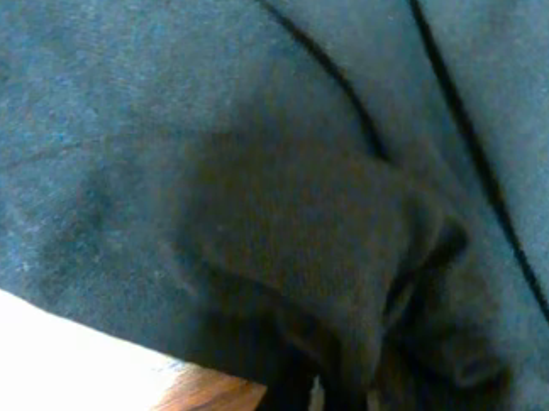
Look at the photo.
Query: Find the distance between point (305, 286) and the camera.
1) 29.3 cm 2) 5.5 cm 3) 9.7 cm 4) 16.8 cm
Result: 3
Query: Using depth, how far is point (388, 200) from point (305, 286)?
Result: 2.2 cm
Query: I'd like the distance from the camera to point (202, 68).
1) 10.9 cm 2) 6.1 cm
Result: 1
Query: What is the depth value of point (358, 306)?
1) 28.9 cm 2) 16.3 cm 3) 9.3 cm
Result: 3
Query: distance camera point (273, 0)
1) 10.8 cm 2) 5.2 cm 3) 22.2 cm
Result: 1
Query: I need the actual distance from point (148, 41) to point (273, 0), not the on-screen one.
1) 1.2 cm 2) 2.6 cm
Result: 2
